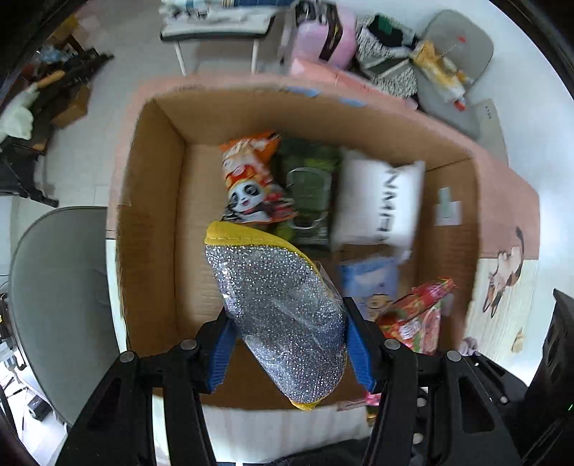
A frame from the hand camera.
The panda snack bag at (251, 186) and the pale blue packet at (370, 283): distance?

Around 16.3 cm.

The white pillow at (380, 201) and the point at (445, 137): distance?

Around 10.4 cm.

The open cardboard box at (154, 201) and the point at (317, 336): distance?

Around 17.4 cm.

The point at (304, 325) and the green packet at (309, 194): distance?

Around 13.7 cm.

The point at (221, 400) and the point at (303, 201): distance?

Around 19.4 cm.

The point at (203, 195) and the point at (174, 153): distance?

Around 5.8 cm.

